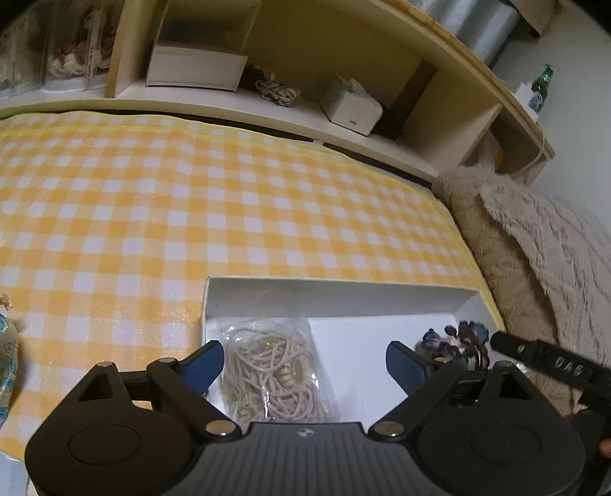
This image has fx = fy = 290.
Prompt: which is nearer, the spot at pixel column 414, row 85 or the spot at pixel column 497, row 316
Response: the spot at pixel column 497, row 316

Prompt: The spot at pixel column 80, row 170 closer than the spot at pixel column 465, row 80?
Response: yes

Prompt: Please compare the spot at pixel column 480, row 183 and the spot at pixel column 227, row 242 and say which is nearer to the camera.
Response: the spot at pixel column 227, row 242

